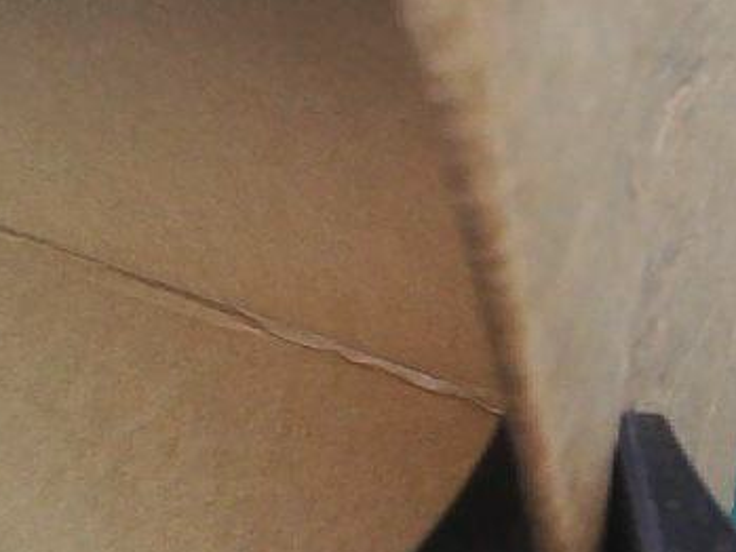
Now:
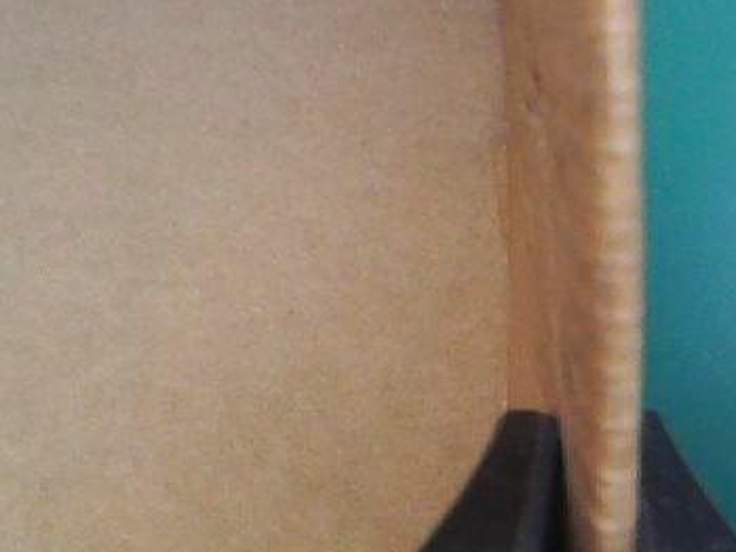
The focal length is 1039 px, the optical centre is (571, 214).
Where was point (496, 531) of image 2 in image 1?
on the gripper
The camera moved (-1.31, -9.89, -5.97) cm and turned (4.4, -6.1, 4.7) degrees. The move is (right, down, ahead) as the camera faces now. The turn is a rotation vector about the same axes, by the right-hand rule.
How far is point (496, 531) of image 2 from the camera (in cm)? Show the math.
In image 1: it moves with the camera, so can't triangulate
Depth ≈ 9.0 cm
